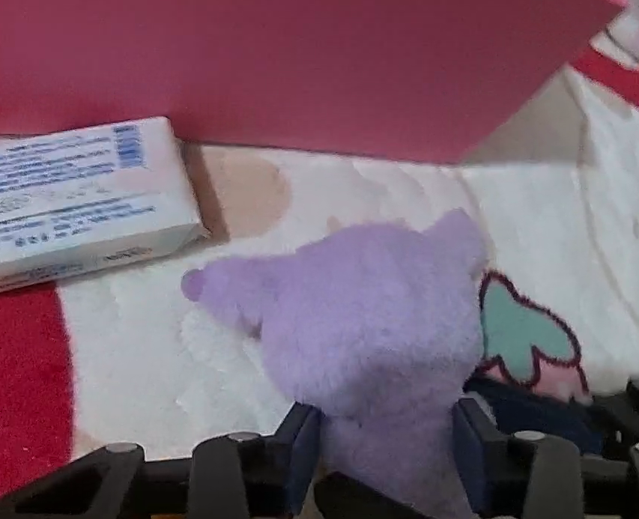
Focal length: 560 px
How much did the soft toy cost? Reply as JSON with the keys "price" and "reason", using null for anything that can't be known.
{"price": null, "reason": "The photo shows no price for the toy, so its cost can't be told."}

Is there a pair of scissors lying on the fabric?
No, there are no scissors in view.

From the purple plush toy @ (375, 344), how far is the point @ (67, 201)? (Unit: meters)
approximately 0.101 metres

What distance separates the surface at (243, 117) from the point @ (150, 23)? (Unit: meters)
approximately 0.056 metres

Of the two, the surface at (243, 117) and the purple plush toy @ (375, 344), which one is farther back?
the surface at (243, 117)

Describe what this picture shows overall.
A black gripper is around a fuzzy purple plush toy, above a white quilted fabric with red, beige and green printed patches. To the left is a white package with blue printing, and a large flat-sided pink object stretches across the top.

